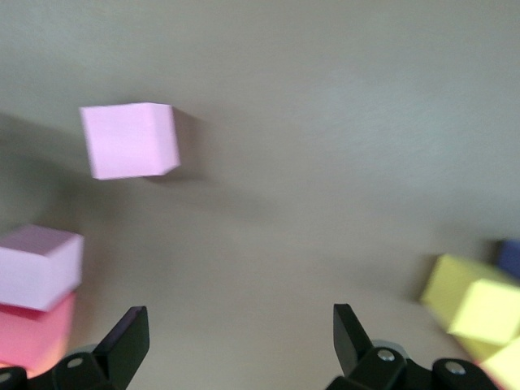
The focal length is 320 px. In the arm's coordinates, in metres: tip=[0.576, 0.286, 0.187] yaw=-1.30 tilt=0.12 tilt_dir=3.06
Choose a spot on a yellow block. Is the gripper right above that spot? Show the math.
Yellow block: pixel (472, 296)
Going straight down, the gripper lands at: (257, 211)
Error right in the image ≈ 0.211 m
Error up in the image ≈ -0.073 m
Image right, in the arm's axes = (cos(yaw), sin(yaw)) = (cos(-1.30), sin(-1.30)) = (0.267, -0.964)
Image up, in the arm's axes = (-sin(yaw), cos(yaw)) = (0.964, 0.267)
Move = error right × image right + error up × image up = 0.211 × (0.267, -0.964) + (-0.073) × (0.964, 0.267) = (-0.014, -0.223) m
New position = tip + move = (0.576, 0.286) + (-0.014, -0.223) = (0.562, 0.063) m
Distance to move = √((-0.014)² + (-0.223)²) = 0.223 m
Lined up (within 0.02 m)? 0.223 ≥ 0.02, so no
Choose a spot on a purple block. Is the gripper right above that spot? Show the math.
Purple block: pixel (131, 137)
Going straight down, the gripper lands at: (257, 211)
Error right in the image ≈ -0.106 m
Error up in the image ≈ 0.085 m
Image right, in the arm's axes = (cos(yaw), sin(yaw)) = (cos(-1.30), sin(-1.30)) = (0.267, -0.964)
Image up, in the arm's axes = (-sin(yaw), cos(yaw)) = (0.964, 0.267)
Move = error right × image right + error up × image up = -0.106 × (0.267, -0.964) + 0.085 × (0.964, 0.267) = (0.054, 0.125) m
New position = tip + move = (0.576, 0.286) + (0.054, 0.125) = (0.630, 0.411) m
Distance to move = √(0.054² + 0.125²) = 0.136 m
Lined up (within 0.02 m)? 0.136 ≥ 0.02, so no
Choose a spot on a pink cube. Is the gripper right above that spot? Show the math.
Pink cube: pixel (29, 332)
Going straight down, the gripper lands at: (257, 211)
Error right in the image ≈ -0.234 m
Error up in the image ≈ -0.110 m
Image right, in the arm's axes = (cos(yaw), sin(yaw)) = (cos(-1.30), sin(-1.30)) = (0.267, -0.964)
Image up, in the arm's axes = (-sin(yaw), cos(yaw)) = (0.964, 0.267)
Move = error right × image right + error up × image up = -0.234 × (0.267, -0.964) + (-0.110) × (0.964, 0.267) = (-0.169, 0.196) m
New position = tip + move = (0.576, 0.286) + (-0.169, 0.196) = (0.407, 0.482) m
Distance to move = √((-0.169)² + 0.196²) = 0.259 m
Lined up (within 0.02 m)? 0.259 ≥ 0.02, so no
